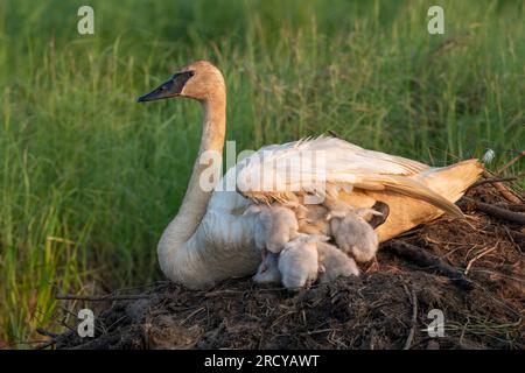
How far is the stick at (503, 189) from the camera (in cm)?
1282.0
